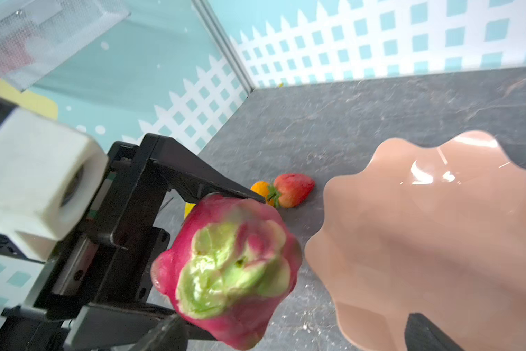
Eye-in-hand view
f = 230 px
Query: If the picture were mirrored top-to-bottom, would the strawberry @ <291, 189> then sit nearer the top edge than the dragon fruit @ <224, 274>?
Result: no
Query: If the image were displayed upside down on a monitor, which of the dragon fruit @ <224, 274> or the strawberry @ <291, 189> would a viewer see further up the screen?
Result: the dragon fruit
